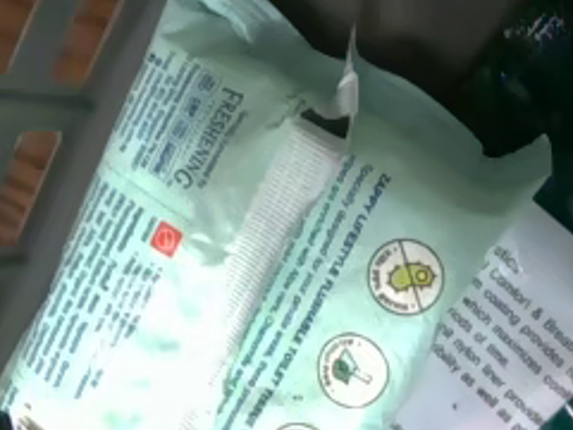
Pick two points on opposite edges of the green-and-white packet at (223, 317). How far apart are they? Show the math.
True span ~ 7.0 cm
Opposite edges: (74, 236), (393, 410)
Apparent span = sqrt((393 - 74)**2 + (410 - 236)**2) = 363 px
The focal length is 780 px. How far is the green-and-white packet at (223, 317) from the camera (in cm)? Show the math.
Depth = focal length * true span / apparent span = 780 * 7.0 / 363 = 15.0 cm
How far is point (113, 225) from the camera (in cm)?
15.2
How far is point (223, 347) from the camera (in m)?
0.144
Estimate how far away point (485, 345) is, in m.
0.149
